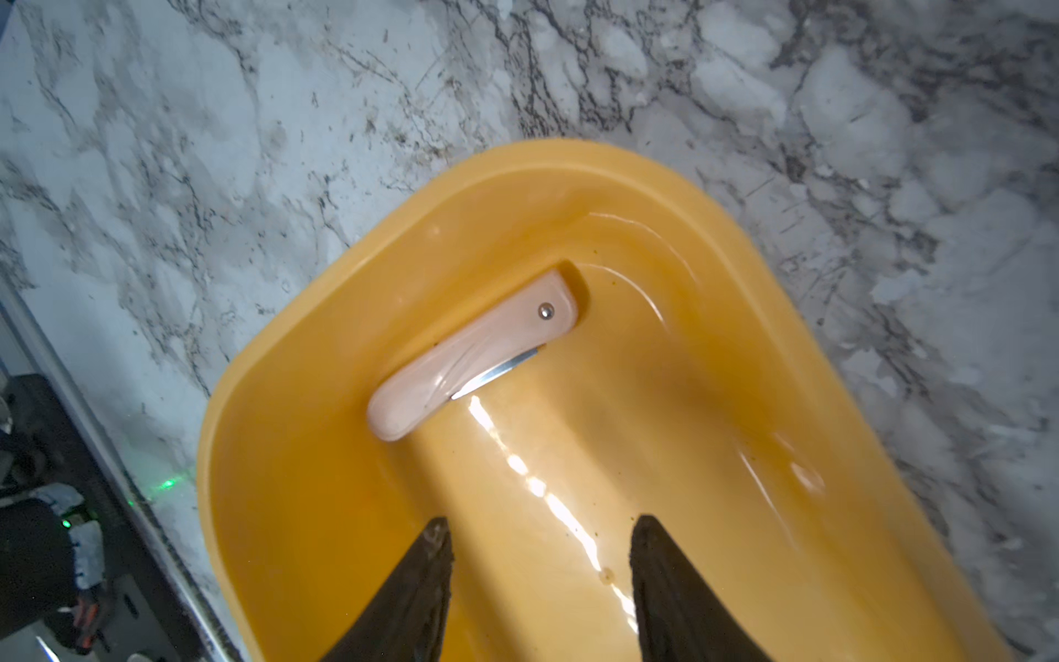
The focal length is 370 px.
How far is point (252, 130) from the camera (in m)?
0.173
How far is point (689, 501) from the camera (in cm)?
13.1
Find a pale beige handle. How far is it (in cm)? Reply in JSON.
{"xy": [513, 329], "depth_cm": 13.8}
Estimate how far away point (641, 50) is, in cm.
12.6
